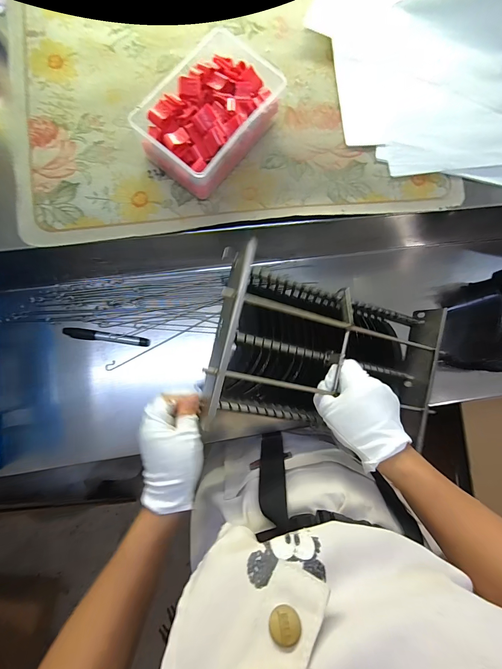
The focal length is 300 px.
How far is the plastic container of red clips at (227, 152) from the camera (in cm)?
38.9
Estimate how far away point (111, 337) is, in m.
0.495
